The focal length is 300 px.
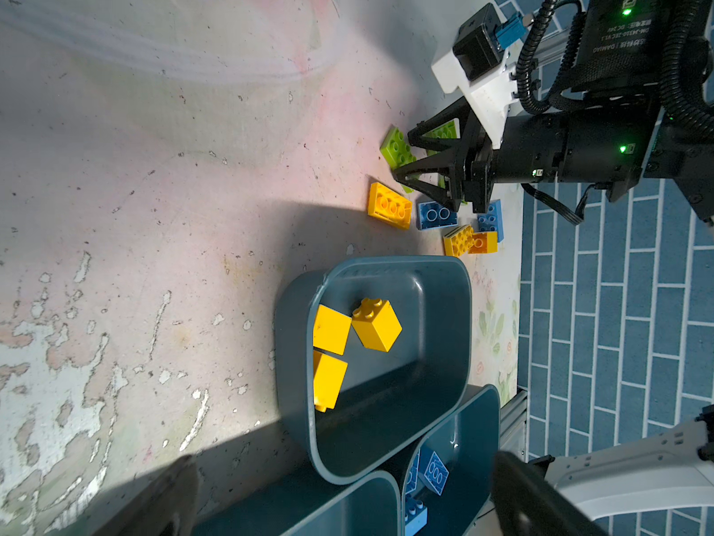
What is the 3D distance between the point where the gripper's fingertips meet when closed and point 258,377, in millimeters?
171

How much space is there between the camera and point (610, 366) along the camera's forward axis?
649mm

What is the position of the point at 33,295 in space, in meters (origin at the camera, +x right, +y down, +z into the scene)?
(-0.171, 0.013, 0.150)

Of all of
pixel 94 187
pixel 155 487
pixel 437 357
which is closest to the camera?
pixel 155 487

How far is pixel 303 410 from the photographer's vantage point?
211mm

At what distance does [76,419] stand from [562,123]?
1.309 feet

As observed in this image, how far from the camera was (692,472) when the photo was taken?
0.919ft

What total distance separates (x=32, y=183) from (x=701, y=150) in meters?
0.401

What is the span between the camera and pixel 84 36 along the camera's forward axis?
16.8 cm

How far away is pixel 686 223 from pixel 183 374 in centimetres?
82.8

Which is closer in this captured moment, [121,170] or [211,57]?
[121,170]

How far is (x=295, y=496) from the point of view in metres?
0.220

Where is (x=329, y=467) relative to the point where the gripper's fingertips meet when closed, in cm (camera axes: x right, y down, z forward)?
(-1.7, 8.8, 13.5)

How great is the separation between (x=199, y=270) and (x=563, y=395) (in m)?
0.827

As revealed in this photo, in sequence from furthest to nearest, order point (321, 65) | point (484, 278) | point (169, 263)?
point (484, 278)
point (321, 65)
point (169, 263)

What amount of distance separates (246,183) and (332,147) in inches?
3.94

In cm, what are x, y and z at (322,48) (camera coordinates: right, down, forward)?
(-3.2, -18.5, 28.6)

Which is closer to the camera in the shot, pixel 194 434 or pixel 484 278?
pixel 194 434

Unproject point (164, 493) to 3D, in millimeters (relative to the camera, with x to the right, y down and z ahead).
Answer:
(-49, 53, 70)

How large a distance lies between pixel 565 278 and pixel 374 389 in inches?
23.61

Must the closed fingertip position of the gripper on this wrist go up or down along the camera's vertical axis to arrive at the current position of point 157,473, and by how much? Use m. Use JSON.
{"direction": "down", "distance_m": 0.071}

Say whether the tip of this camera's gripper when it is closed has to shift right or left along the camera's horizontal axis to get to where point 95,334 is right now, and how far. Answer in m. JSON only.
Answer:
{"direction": "left", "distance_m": 0.149}

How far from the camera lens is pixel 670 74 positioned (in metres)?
0.215

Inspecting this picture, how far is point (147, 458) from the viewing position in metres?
0.184

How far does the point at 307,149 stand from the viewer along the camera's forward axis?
274mm

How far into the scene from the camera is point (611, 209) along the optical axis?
658mm
